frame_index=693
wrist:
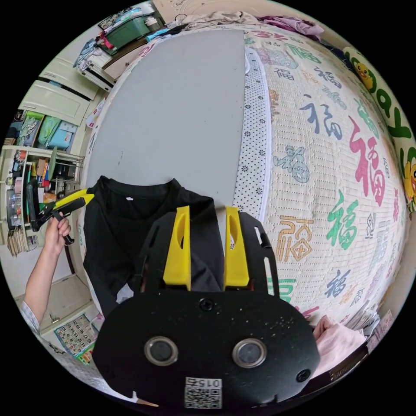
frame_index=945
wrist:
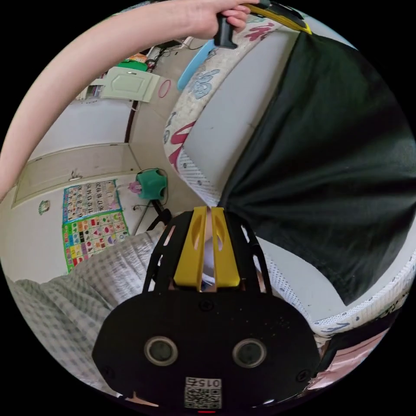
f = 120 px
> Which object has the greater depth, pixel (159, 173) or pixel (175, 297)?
pixel (159, 173)
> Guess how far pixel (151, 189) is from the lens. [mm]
1072 millimeters
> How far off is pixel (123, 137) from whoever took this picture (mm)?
1652 millimeters
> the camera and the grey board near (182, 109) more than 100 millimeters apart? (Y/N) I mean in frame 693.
Y
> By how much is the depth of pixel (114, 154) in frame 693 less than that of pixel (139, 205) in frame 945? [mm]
962 millimeters
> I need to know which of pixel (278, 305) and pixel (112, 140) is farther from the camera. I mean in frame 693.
pixel (112, 140)
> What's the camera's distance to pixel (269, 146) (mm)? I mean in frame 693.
164 millimeters
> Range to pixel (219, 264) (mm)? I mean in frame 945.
68 millimeters
